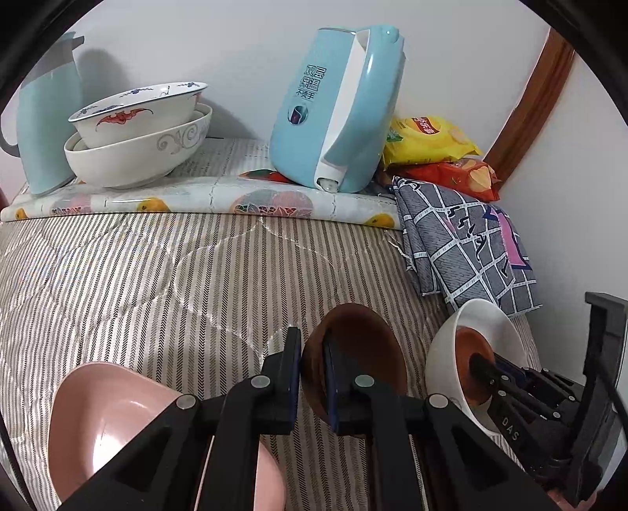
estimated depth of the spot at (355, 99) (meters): 0.151
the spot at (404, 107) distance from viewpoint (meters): 0.335
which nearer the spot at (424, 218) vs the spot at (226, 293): spot at (226, 293)
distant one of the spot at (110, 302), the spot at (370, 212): spot at (370, 212)
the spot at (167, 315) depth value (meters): 0.163
